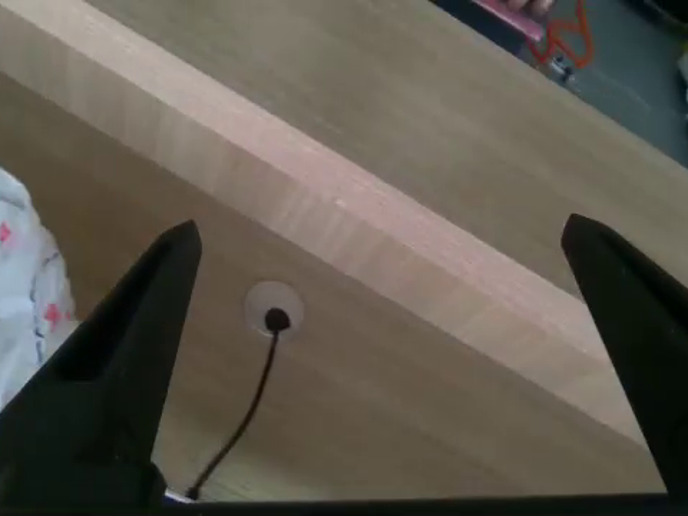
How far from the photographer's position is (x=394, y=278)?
48.2 cm

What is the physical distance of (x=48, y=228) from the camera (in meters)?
0.401

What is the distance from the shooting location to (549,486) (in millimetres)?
497

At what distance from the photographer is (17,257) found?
328mm

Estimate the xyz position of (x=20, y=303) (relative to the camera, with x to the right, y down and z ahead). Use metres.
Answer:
(-0.227, 0.032, 0.325)

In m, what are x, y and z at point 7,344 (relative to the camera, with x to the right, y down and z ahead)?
(-0.225, 0.058, 0.311)

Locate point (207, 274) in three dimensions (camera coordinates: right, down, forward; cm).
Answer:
(-13.1, 1.6, 44.8)

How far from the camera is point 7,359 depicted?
0.309 metres

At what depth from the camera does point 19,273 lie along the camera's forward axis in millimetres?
328

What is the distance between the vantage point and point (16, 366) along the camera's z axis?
31.4cm

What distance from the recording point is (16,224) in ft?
1.093

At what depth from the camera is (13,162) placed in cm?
41.6
